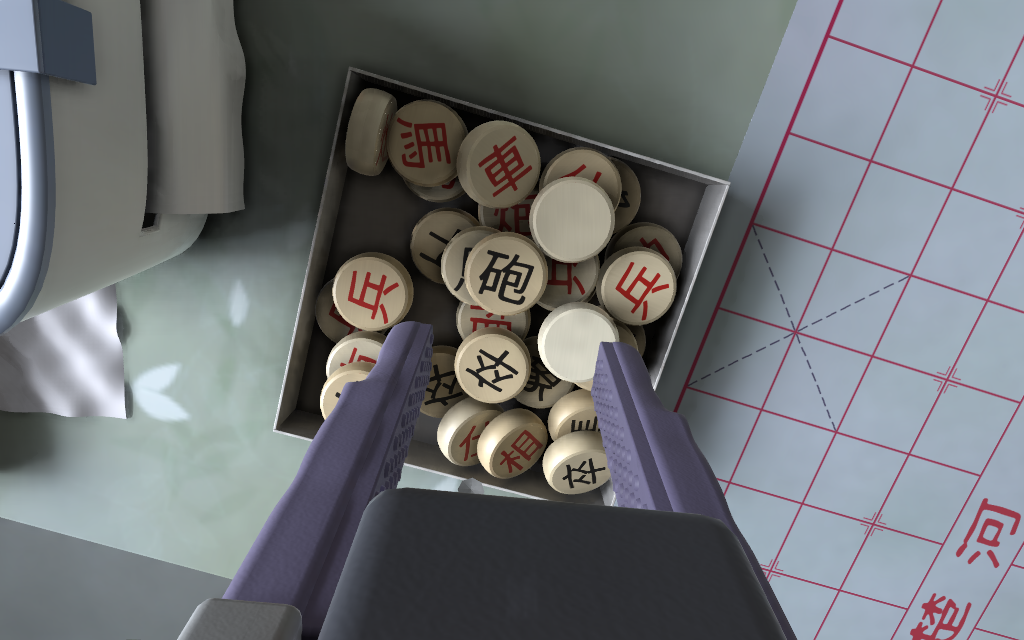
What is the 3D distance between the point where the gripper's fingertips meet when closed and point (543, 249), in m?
0.119

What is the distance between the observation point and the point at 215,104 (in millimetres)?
261

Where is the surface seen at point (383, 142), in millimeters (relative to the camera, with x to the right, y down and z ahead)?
(-62, -86, 283)

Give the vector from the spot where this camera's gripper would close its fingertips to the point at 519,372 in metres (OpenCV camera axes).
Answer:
(0.003, 0.016, 0.138)

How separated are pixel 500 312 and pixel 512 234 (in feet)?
0.124

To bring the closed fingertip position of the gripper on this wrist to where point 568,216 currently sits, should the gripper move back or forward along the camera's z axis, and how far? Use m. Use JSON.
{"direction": "forward", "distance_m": 0.105}

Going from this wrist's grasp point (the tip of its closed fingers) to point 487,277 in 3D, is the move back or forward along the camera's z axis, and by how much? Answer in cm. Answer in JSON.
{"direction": "forward", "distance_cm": 11.2}

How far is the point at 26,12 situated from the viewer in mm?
164

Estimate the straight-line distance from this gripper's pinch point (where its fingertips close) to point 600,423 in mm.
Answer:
32

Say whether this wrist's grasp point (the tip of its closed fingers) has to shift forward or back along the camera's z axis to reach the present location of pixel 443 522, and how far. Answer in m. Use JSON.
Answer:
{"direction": "back", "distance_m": 0.123}

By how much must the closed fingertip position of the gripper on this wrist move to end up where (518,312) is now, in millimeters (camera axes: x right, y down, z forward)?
(3, -15, 116)

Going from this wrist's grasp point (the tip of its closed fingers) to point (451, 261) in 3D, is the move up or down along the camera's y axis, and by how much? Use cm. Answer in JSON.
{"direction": "up", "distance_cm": 4.0}

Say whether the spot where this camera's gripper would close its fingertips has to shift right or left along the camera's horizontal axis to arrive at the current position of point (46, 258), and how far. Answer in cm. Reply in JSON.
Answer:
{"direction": "left", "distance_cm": 14.7}

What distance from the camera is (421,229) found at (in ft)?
0.995

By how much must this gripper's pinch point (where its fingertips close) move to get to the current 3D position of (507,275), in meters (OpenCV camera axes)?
(-0.003, -0.032, 0.112)

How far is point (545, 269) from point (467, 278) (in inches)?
1.47

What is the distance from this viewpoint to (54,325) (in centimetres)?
32.5

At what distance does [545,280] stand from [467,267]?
3.8 centimetres

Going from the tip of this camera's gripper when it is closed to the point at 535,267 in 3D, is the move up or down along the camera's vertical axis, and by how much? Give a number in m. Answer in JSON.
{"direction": "up", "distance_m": 0.036}

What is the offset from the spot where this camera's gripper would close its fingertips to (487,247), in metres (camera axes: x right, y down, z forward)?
(-0.012, -0.045, 0.108)
